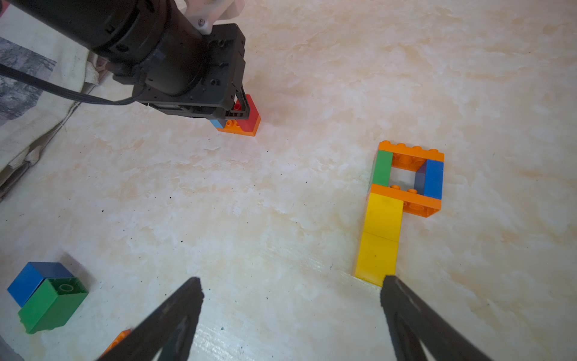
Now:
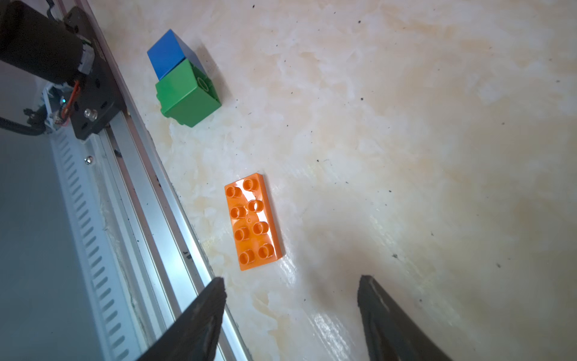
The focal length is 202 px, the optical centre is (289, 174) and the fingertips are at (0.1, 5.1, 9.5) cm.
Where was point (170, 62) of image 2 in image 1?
[31, 288]
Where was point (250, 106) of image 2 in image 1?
[112, 281]
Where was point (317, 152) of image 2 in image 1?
[164, 289]
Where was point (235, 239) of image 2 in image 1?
out of view
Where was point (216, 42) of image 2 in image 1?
[78, 246]
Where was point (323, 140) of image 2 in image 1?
[166, 278]
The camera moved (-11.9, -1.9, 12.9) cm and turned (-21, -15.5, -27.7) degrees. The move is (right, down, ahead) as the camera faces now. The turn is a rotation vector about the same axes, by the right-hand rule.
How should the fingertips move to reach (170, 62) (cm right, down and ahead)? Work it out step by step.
Same point in image 1: (31, 288)
Lens distortion: small, but non-square pixels can throw off triangulation
Depth by eye: about 17.9 cm
Right of the camera: about -10.6 cm
Down from the camera: about -9.2 cm
Offset = (right, down, depth) - fingertips = (-10.6, -9.2, 17.9) - (0.1, 5.1, 9.5) = (-10.7, -14.3, 8.4) cm
Between the fingers? no
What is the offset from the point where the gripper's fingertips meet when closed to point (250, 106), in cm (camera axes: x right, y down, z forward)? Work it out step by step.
Same point in image 1: (112, 281)
Lens distortion: small
With the camera's turn undone = (112, 281) rotated by (21, 15.5, 27.7) degrees = (189, 130)
Disparity in x = 189 - 250 = -61 px
Pixels from centre = 189 - 289 = -100 px
Depth = (focal length * move right - pixels from centre * move ahead) / disparity = (202 * (-11.9) - (-100) * 12.9) / (-61) = (-2403.8 - (-1290)) / (-61) = -1113.8 / (-61) = 18.3 cm
Right of the camera: about -3.5 cm
Down from the camera: about -5.7 cm
Offset = (right, down, depth) - fingertips = (-3.5, -5.7, 18.3) - (0.1, 5.1, 9.5) = (-3.6, -10.8, 8.8) cm
Between the fingers? no
